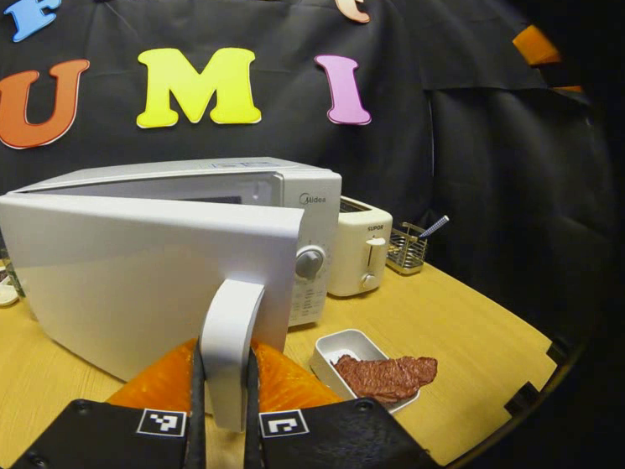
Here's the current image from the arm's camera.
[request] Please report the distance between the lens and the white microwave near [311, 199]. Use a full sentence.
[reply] Looking through the camera, the white microwave near [311, 199] is about 0.294 meters away.
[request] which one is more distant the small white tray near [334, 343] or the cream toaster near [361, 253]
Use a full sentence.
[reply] When the small white tray near [334, 343] and the cream toaster near [361, 253] are compared by camera distance, the farther is the cream toaster.
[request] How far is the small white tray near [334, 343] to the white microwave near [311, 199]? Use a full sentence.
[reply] The direct distance between the small white tray near [334, 343] and the white microwave near [311, 199] works out to 0.202 meters.
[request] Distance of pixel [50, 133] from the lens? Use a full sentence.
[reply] The distance between the lens and pixel [50, 133] is 0.388 meters.
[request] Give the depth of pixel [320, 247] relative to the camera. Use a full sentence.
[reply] Measured from the camera, pixel [320, 247] is 0.327 meters away.
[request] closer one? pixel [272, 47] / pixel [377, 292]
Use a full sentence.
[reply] Comparing how far pixel [272, 47] and pixel [377, 292] are from the camera, the nearer is pixel [377, 292].
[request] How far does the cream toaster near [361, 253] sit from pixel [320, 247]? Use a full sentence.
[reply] The distance from pixel [320, 247] to the cream toaster near [361, 253] is 0.137 meters.
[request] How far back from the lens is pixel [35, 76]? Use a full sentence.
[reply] Pixel [35, 76] has a depth from the camera of 0.291 meters.
